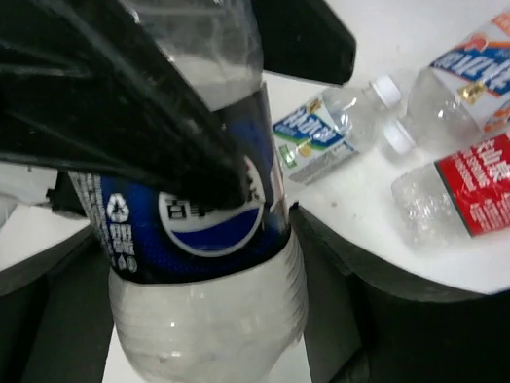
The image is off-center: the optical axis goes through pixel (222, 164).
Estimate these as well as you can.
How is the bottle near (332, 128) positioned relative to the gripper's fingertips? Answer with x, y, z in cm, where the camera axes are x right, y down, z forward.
[10.3, -5.2, 19.5]
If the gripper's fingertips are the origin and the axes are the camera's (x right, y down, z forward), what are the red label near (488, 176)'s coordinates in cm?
[18.2, -1.1, 10.5]
